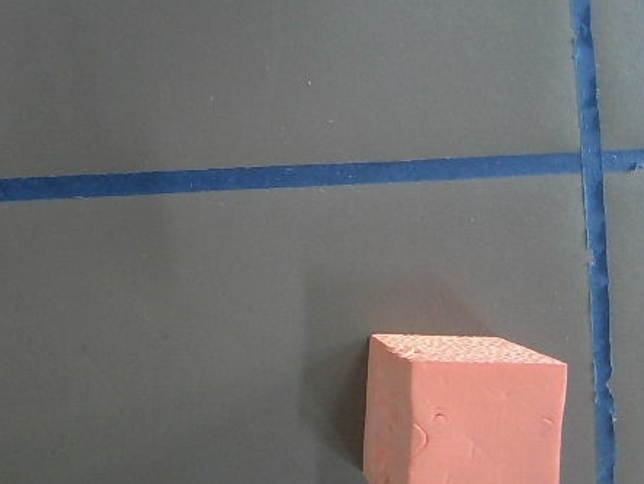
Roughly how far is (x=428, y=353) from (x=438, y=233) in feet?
0.222

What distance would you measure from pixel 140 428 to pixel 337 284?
4.15 inches

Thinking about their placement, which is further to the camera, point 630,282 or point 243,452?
point 630,282

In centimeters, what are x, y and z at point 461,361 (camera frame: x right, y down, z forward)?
(5.0, 4.3, 24.8)

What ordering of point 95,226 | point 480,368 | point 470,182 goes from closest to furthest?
point 480,368 < point 95,226 < point 470,182

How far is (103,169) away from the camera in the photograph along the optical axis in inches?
11.10

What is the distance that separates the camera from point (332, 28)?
0.978ft

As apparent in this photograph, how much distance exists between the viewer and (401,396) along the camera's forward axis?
25.3 centimetres

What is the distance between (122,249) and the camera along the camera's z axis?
0.284 meters

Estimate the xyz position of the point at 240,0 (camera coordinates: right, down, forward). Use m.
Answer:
(-0.036, -0.106, 0.291)

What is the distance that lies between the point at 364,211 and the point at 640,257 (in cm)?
13.1

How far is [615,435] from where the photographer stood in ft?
1.057

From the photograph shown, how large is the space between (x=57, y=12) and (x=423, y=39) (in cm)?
16.0

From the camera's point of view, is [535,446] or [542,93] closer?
[535,446]

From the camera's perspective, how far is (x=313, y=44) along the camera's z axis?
11.68 inches

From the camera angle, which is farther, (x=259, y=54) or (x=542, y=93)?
(x=542, y=93)

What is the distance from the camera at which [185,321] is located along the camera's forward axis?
28.9 cm

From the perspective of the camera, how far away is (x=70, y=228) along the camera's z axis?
280 millimetres

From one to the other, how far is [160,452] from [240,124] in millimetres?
146

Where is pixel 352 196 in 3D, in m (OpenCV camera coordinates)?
(0.013, -0.020, 0.300)

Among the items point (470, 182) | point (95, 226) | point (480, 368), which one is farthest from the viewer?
point (470, 182)

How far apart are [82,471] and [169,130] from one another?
151mm

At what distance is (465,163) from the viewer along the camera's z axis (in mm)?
309
